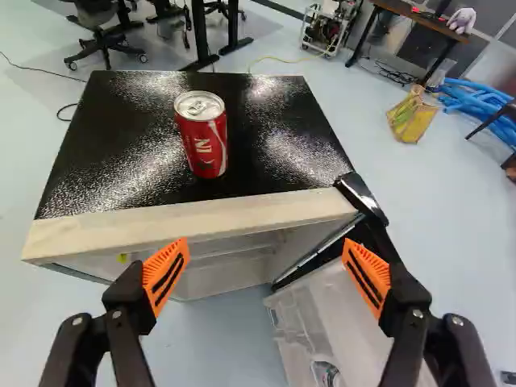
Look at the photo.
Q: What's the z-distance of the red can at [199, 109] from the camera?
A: 23cm.
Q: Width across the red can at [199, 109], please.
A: Around 5cm, I'd say.
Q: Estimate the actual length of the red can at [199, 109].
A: Approximately 11cm.
